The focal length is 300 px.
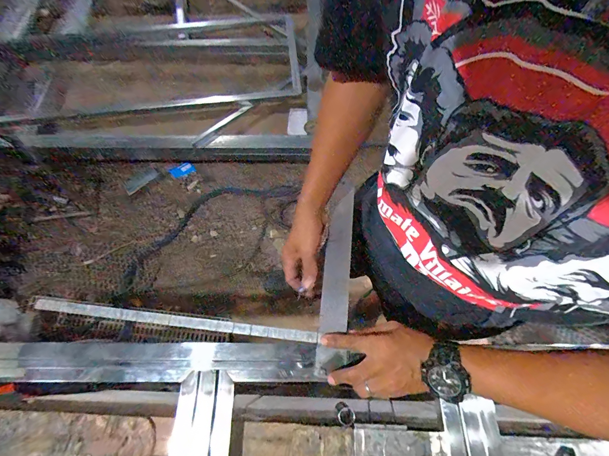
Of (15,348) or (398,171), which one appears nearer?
(398,171)

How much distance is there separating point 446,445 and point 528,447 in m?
0.118

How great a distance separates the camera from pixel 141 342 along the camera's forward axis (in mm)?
453

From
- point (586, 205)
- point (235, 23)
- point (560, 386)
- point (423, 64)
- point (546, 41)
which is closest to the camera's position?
point (546, 41)

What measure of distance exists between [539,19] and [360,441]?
517mm

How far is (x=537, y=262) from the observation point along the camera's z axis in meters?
0.238

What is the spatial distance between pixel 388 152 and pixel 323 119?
0.449 ft

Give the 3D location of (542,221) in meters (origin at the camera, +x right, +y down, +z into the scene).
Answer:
(0.173, -0.005, 0.215)

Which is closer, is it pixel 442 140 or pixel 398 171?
pixel 442 140

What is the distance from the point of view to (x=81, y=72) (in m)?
0.258

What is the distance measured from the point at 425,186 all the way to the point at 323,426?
387 millimetres

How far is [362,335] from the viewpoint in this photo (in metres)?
0.421

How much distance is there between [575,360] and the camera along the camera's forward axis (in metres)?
0.298

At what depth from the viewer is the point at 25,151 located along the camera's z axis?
337 millimetres

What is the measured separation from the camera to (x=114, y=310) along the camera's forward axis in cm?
46.1

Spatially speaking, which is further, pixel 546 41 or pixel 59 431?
pixel 59 431

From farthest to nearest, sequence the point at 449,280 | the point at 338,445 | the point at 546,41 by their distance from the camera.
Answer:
the point at 338,445 > the point at 449,280 > the point at 546,41

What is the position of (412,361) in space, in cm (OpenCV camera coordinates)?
(14.0, 17.5, 38.5)

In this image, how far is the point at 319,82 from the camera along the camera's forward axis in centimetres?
38.0

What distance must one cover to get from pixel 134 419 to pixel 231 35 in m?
0.545

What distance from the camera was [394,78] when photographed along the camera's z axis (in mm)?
306

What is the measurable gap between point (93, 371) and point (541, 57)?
0.628 meters

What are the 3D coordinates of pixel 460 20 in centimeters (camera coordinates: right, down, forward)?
(10.1, -13.5, 19.2)
